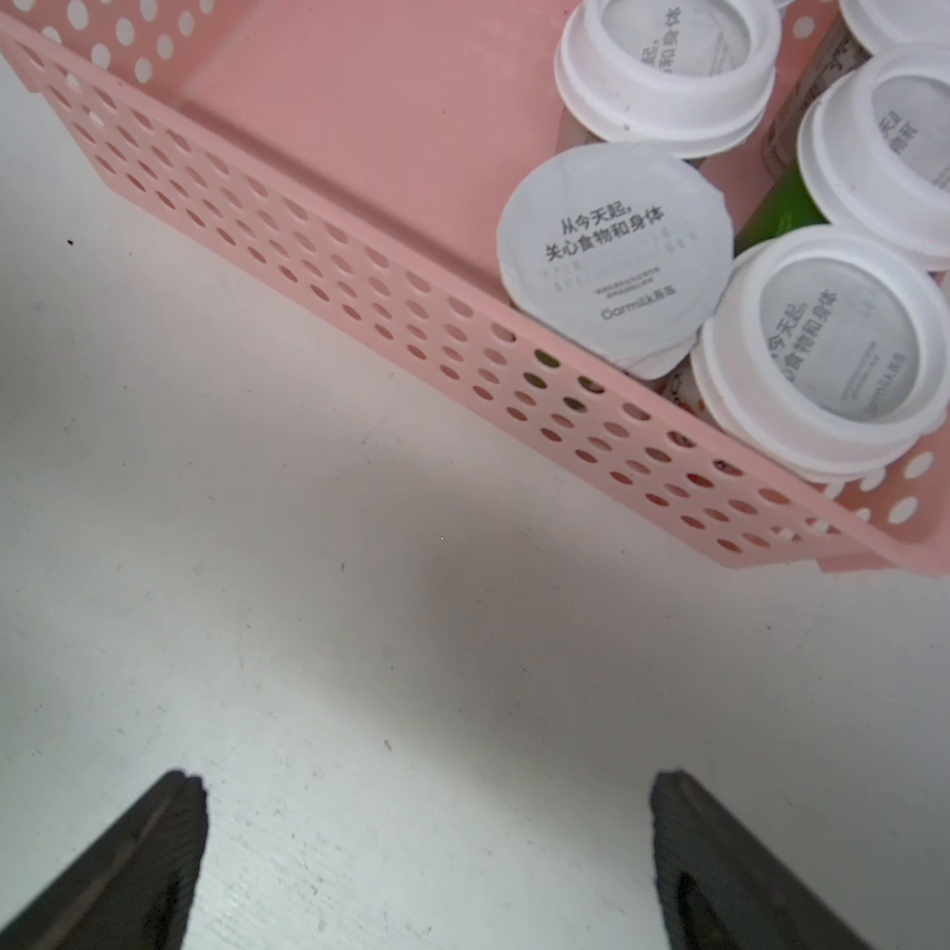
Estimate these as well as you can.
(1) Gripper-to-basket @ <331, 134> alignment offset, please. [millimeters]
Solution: left 41; up 111
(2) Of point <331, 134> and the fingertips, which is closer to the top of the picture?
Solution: point <331, 134>
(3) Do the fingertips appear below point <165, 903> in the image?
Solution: no
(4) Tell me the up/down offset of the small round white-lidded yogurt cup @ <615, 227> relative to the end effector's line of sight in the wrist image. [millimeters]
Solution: up 79
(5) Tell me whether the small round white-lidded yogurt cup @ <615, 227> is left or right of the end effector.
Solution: right
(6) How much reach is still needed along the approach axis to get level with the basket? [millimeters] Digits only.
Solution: 238
